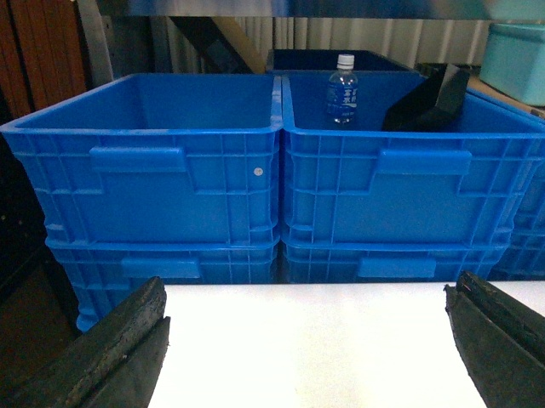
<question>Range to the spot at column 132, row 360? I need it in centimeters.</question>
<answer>About 8.1 centimeters.</answer>
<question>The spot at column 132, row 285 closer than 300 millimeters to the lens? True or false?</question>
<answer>False.</answer>
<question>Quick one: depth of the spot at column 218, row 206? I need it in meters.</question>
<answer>About 0.414 meters.</answer>
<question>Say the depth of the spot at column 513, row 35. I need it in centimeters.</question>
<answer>About 54.1 centimeters.</answer>
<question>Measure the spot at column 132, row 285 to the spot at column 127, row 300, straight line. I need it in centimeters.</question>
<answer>About 43.3 centimeters.</answer>
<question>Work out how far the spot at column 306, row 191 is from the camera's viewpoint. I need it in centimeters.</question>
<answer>About 41.3 centimeters.</answer>
